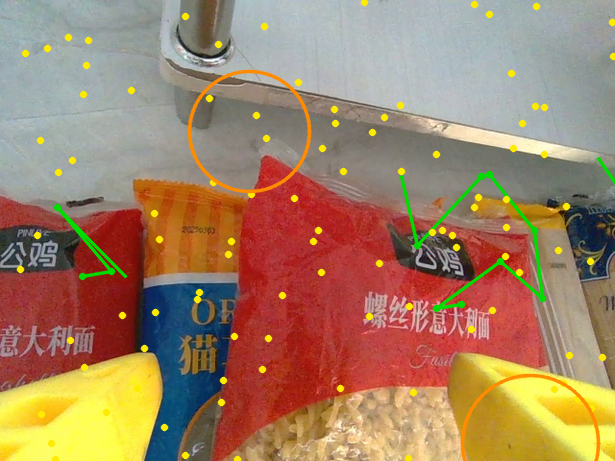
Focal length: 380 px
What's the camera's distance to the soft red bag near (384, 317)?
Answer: 14.7 cm
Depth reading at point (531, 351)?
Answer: 19.6 cm
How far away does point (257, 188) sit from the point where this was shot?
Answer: 16.1 cm
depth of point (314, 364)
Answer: 13.9 cm
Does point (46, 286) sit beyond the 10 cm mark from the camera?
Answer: yep
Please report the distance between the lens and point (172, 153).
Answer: 23.5 cm
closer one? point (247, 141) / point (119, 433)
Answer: point (119, 433)
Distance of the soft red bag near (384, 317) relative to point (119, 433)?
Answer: 10.1 cm
